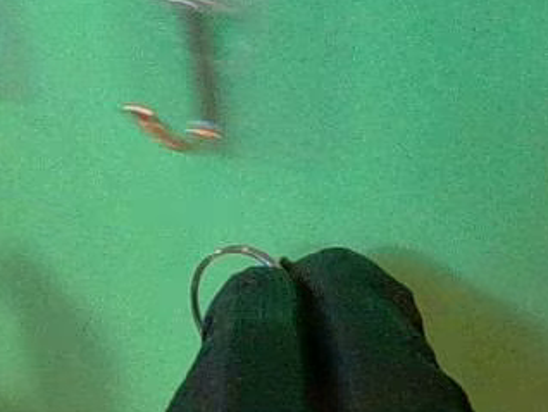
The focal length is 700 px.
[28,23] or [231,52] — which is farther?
[28,23]

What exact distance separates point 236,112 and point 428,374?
5.7 centimetres

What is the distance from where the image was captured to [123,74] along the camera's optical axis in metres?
0.13

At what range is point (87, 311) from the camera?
0.19 meters

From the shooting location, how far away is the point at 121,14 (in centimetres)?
12.6

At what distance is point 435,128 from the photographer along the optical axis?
0.09m

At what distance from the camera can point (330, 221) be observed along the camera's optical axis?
0.364 feet

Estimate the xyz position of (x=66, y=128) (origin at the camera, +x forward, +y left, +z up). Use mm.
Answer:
(155, 47, 17)

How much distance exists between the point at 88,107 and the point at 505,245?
91 millimetres

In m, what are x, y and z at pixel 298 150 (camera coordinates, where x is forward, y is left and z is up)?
(0.110, -0.004, 0.009)

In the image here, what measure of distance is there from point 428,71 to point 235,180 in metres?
0.04

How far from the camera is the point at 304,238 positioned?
0.382 ft

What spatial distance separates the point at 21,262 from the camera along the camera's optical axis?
0.21 metres

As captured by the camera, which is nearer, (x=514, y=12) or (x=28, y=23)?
(x=514, y=12)

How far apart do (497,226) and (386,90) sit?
23 mm

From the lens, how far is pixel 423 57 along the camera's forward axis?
3.53 inches

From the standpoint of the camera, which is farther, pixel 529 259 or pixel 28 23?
pixel 28 23

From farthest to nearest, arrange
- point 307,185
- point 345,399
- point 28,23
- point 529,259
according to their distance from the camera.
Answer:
point 28,23
point 307,185
point 529,259
point 345,399

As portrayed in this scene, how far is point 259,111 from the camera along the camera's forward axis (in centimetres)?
11.2

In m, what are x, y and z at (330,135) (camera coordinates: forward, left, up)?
(0.105, -0.008, 0.010)

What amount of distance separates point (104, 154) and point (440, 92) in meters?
0.08

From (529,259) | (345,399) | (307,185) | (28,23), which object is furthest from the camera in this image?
(28,23)
